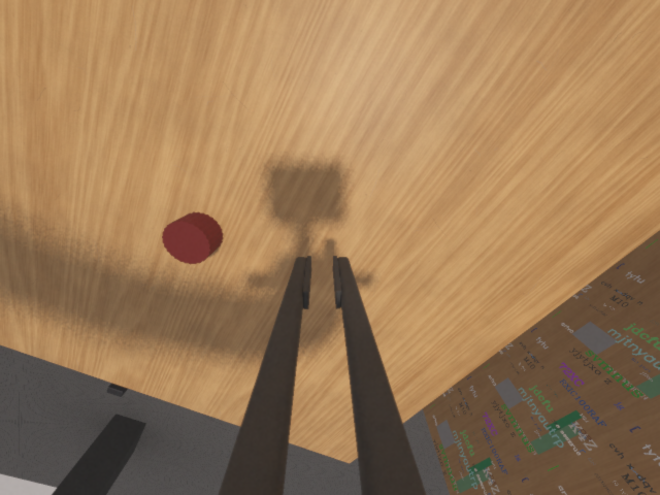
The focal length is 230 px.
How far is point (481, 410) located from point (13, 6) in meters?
0.681

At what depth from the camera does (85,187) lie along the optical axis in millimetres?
172

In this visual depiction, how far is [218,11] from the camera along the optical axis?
5.03 inches

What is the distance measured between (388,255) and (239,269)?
127mm

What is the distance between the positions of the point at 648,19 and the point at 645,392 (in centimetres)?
38.5

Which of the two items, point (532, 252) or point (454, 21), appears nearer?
point (454, 21)

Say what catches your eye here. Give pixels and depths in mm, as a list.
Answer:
- cap (192, 237): 164 mm

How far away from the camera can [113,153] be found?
0.529 ft

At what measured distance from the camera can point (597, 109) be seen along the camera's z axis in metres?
0.143

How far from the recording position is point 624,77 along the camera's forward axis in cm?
13.6

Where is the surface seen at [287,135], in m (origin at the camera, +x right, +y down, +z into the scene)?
(-0.028, -0.074, 0.154)

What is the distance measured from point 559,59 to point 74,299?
41.4cm

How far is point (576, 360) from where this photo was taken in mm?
337

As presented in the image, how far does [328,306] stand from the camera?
8.46 inches

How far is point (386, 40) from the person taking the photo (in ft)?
0.431

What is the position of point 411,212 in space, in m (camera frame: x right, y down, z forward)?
(0.062, -0.026, 0.174)

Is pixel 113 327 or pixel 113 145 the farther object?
pixel 113 327

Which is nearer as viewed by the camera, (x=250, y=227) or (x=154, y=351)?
(x=250, y=227)
